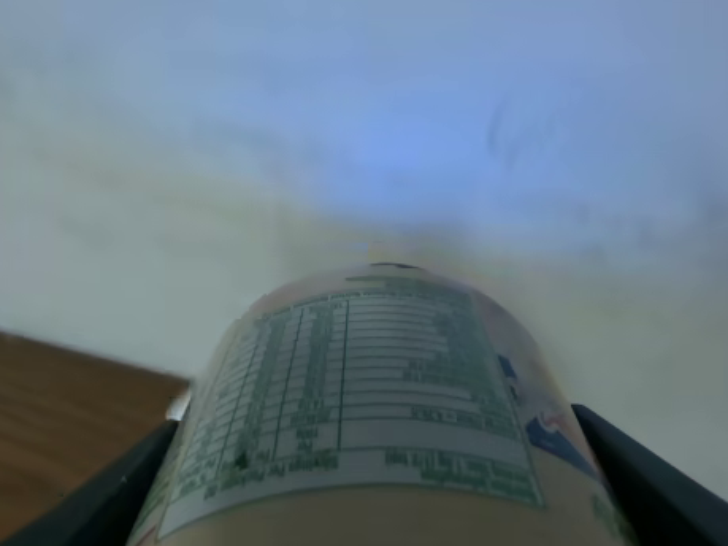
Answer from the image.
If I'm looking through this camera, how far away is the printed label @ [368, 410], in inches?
2.5 in
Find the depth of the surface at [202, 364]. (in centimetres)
24.3 cm
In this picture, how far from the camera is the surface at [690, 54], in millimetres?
118 mm
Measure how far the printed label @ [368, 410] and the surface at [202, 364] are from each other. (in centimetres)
19.8 cm
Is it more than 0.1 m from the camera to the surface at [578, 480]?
nope
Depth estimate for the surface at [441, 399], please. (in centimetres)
6.5 cm
